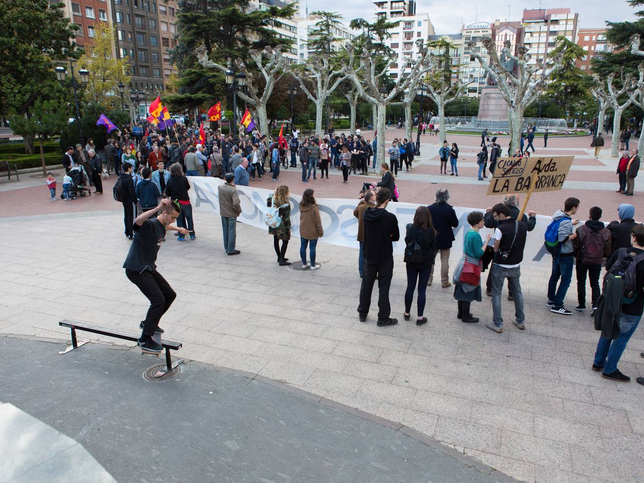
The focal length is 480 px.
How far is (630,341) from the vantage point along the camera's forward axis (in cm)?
624

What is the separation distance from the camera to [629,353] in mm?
5952

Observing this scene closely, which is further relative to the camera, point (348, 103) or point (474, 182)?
point (348, 103)

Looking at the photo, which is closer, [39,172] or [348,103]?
[39,172]

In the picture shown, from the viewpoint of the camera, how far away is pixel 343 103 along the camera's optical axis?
68.0 m

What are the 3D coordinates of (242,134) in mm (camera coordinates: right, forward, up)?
(-4700, 28479, 6337)

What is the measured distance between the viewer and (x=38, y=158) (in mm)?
26027

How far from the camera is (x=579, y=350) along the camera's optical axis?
6025 millimetres

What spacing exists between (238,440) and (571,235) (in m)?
5.36

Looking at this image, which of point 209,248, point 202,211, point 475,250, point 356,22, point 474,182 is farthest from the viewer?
point 356,22

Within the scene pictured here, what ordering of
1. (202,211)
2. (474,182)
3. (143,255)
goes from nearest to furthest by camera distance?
(143,255) < (202,211) < (474,182)

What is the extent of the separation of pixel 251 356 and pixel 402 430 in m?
2.21

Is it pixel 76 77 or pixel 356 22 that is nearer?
pixel 76 77

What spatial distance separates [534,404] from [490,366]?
2.67ft

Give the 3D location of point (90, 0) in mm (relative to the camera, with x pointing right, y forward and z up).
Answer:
(-36071, 75381, 37695)

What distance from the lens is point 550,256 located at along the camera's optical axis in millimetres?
8197

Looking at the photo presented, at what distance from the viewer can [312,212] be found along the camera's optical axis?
8937 millimetres

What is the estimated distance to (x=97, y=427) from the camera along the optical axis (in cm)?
450

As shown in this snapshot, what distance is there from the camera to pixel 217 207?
487 inches

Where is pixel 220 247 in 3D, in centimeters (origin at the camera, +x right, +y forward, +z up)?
(-236, 1122, -13)

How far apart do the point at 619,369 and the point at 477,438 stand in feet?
7.89

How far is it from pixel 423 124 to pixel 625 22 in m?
23.3

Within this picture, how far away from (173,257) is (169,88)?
2664 inches
